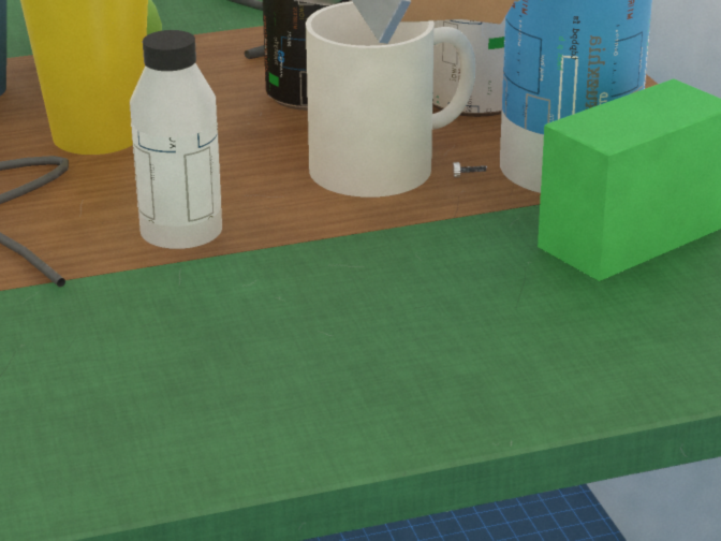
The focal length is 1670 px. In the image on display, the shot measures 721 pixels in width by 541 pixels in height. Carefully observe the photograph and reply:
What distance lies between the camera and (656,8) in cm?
160.7

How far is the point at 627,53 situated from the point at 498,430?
28.9 cm

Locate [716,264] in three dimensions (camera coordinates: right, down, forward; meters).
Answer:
(0.205, -0.003, 0.968)

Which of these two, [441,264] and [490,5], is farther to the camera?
[441,264]

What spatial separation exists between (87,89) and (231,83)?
0.15 m

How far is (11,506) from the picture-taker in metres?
0.78

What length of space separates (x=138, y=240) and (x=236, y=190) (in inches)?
3.34

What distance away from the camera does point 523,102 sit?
102.7cm

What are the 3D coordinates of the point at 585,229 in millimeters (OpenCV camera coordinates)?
(127, -23, 946)

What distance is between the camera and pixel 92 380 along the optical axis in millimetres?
866

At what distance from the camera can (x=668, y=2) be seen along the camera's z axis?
1580mm

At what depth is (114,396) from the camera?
0.85m

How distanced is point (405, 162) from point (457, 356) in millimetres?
192

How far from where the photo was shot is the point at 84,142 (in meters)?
1.09

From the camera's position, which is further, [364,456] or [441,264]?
[441,264]

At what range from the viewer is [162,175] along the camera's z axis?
0.96 meters
